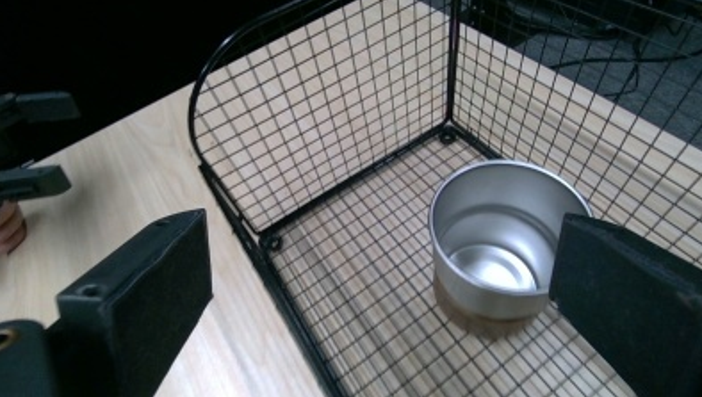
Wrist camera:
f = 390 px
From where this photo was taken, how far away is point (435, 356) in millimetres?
245 mm.

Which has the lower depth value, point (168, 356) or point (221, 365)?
Point (168, 356).

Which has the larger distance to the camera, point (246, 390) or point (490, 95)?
Point (490, 95).

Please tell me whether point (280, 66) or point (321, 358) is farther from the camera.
Point (280, 66).

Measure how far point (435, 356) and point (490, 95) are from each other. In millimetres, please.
249 mm.

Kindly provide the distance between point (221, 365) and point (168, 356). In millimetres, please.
216 mm.

